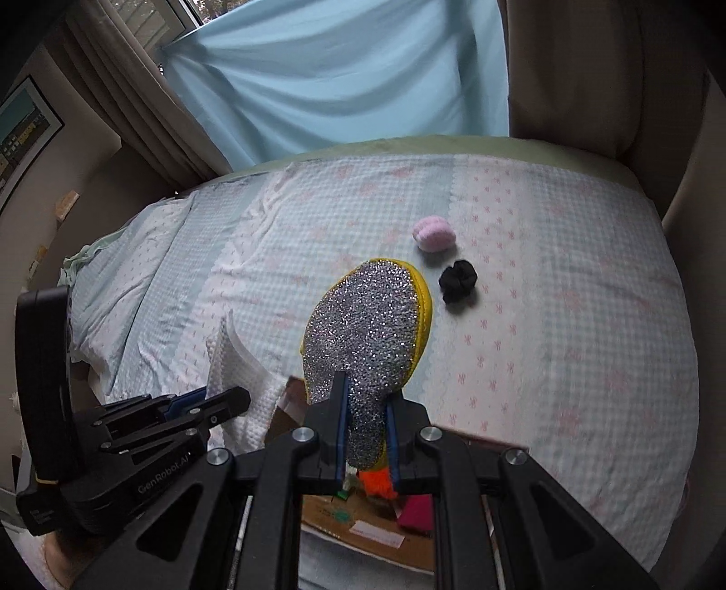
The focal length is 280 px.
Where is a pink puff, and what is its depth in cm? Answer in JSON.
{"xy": [435, 233], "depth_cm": 45.0}
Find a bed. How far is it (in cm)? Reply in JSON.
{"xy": [566, 290], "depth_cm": 37.4}
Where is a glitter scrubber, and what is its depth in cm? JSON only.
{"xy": [367, 327], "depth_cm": 12.6}
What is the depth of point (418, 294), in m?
0.12
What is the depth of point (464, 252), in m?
0.47
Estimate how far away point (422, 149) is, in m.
0.63
